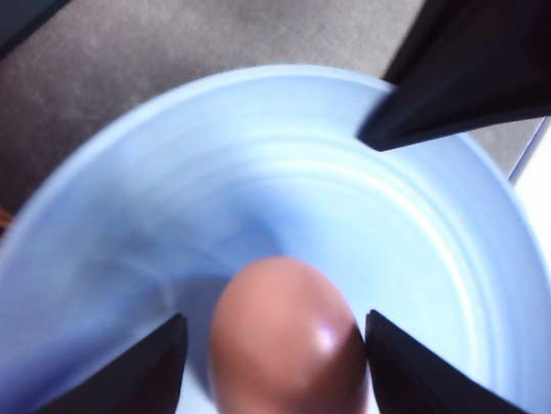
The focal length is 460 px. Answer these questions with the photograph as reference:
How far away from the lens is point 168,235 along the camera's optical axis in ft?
0.485

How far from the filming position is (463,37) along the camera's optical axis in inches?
4.03

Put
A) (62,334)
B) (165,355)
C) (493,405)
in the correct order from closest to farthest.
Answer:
(493,405)
(165,355)
(62,334)

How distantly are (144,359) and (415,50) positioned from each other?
9.7 centimetres

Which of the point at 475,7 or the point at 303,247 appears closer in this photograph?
the point at 475,7

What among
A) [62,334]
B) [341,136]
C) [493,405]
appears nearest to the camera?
[493,405]

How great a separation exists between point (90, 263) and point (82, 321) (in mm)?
16

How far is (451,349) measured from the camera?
6.85 inches

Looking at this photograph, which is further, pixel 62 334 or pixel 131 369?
pixel 62 334

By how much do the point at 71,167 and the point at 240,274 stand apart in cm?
5.1

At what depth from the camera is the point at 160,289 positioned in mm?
151

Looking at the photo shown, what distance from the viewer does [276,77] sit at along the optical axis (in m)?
0.128

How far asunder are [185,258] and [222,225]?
1.6 centimetres

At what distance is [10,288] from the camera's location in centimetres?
10.7

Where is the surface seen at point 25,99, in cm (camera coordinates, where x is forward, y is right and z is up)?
(24.7, -13.0, 5.6)

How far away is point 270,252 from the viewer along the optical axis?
167 millimetres

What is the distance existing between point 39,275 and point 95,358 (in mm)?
33

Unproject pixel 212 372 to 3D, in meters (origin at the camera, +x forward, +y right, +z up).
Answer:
(0.119, -0.016, -0.042)

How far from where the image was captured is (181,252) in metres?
0.153

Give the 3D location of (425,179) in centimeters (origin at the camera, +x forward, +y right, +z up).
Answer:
(16.2, 5.2, 1.0)

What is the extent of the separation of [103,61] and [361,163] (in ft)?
0.567

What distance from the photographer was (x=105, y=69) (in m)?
0.260
